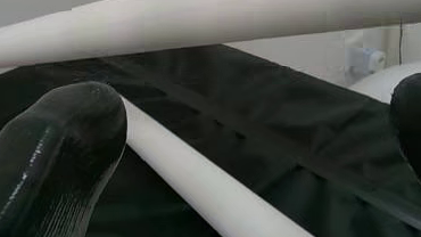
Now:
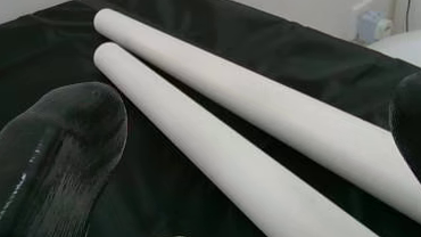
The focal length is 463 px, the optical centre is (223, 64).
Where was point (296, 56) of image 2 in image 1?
[287, 101]
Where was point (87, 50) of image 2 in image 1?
hidden
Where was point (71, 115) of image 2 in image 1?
on the gripper
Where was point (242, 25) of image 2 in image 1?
[236, 71]
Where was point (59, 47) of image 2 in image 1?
hidden
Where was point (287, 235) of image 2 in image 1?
out of view
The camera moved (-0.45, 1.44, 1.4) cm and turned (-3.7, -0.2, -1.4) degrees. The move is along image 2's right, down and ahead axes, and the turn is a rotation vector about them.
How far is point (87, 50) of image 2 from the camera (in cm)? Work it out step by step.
In image 1: hidden, so can't triangulate
Depth ≈ 40.9 cm
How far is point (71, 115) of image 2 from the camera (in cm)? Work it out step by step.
In image 1: it moves with the camera, so can't triangulate
Depth ≈ 7.7 cm
